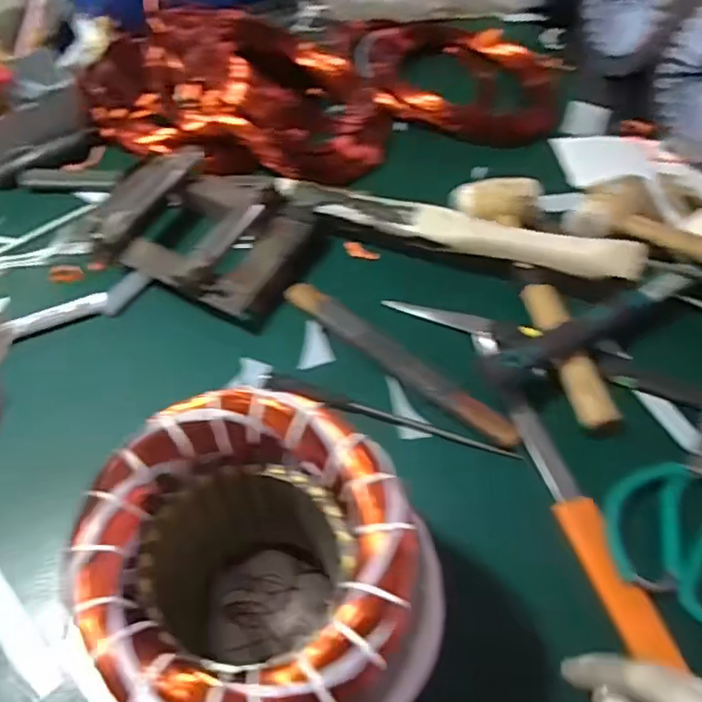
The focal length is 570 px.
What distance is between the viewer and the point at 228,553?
0.35 m

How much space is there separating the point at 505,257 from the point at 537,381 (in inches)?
4.51

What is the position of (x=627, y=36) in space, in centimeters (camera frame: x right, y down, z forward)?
(31.4, -35.7, 72.9)

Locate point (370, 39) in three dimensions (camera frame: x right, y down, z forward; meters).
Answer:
(0.018, -0.361, 0.717)

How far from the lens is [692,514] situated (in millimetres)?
406

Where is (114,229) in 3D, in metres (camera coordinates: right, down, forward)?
(-0.217, -0.108, 0.514)

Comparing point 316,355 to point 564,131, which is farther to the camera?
point 564,131

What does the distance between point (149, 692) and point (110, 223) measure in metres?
0.44

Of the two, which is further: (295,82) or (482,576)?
(295,82)

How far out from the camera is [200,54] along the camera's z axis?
611 millimetres

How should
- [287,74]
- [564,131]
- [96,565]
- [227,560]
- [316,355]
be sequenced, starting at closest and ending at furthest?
1. [96,565]
2. [227,560]
3. [316,355]
4. [287,74]
5. [564,131]

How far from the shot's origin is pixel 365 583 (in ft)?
0.67

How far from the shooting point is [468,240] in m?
0.52

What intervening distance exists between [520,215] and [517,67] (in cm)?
24.6

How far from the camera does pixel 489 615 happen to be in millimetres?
372

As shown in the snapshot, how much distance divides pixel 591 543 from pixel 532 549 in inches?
1.49

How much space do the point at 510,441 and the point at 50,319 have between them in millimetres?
406

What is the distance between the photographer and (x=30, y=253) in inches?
21.80

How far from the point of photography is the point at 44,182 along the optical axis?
63.0 cm

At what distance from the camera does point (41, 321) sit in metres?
0.49

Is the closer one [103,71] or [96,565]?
[96,565]

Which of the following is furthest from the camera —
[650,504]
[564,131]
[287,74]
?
[564,131]

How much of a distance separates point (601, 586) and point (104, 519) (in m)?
0.32
